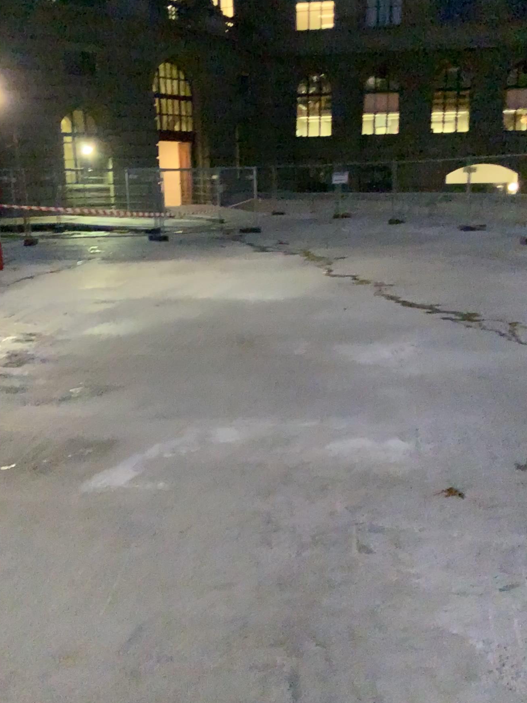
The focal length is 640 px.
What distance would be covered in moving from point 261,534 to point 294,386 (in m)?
2.04

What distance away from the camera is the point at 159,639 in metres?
2.11

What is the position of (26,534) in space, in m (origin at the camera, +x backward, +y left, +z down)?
(-2.76, 1.02, 0.78)

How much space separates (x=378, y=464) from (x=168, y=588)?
1.45m

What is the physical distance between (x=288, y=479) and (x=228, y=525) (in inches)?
20.8

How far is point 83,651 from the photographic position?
2055 millimetres

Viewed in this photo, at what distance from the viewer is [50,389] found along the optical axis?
15.3 feet

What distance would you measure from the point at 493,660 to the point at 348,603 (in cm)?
50

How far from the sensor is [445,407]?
4275 mm

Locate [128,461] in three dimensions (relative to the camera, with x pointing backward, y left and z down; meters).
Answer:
(-3.49, 0.73, 0.60)

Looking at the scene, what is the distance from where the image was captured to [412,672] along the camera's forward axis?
6.44 ft

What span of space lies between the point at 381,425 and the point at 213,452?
1091 mm

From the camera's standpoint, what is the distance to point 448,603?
2273 millimetres

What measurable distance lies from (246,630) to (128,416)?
2219 mm

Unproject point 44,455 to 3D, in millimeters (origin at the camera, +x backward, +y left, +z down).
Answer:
(-3569, 1220, 582)

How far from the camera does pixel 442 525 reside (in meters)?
2.80

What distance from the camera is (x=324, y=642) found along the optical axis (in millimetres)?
2085

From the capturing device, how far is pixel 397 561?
2.53 metres
